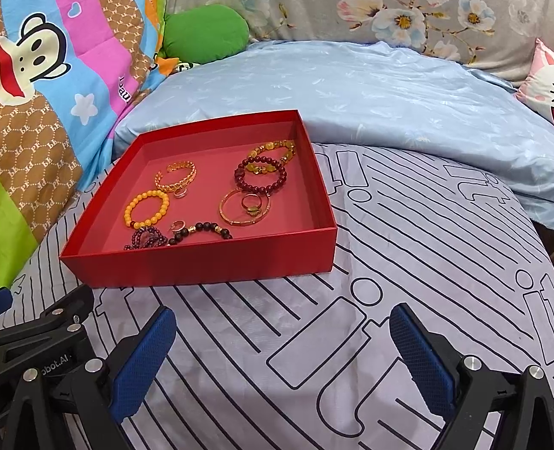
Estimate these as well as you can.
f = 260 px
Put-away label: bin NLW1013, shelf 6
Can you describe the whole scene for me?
An open red box holding several bracelets and a few rings sits on a sheet printed with dark lines and outlined shapes. Behind it are a light blue cloth, a green cushion and floral fabric, with colourful cartoon fabric on the left. Two black gripper fingers with blue pads reach in from the bottom of the view.
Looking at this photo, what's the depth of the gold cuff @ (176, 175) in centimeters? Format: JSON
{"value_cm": 33.2}
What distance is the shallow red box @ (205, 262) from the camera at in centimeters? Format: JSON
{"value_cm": 18.8}
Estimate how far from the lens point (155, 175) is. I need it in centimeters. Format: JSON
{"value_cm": 34.0}
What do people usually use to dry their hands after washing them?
A towel
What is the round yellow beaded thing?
A bracelet
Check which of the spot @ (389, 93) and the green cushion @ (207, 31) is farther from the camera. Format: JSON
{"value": "green cushion"}
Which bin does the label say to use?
NLW1013
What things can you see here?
An open box of bracelets and rings, a patterned sheet, a light blue cloth, some cushions and fabrics, and the gripper's fingers.
